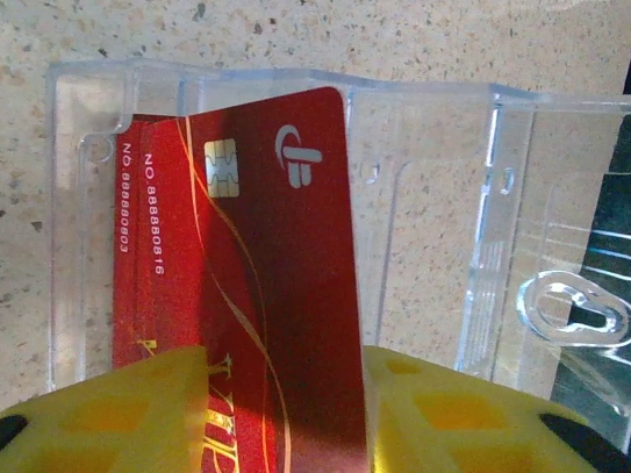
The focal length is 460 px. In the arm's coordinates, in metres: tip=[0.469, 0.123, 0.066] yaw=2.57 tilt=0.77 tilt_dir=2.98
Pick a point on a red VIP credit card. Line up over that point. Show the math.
Red VIP credit card: at (243, 272)
Spot straight below the gripper: (161, 296)
Gap right in the picture ≈ -0.009 m (measured parallel to the ground, though from here the point appears right of the landing spot)
Gap up in the picture ≈ 0.023 m
Picture right, in the arm's axes = (cos(yaw), sin(yaw)) = (cos(2.57), sin(2.57)) = (-0.841, 0.541)
Picture up, in the arm's axes = (-sin(yaw), cos(yaw)) = (-0.541, -0.841)
Move = gap right * picture right + gap up * picture up = -0.009 * (-0.841, 0.541) + 0.023 * (-0.541, -0.841) = (-0.005, -0.024) m
Target = tip + move = (0.469, 0.123) + (-0.005, -0.024) = (0.464, 0.099) m
Length of the move = sqrt((-0.005)^2 + (-0.024)^2) = 0.025 m
Lined up to begin with (within 0.02 m)? 0.025 >= 0.02, so no
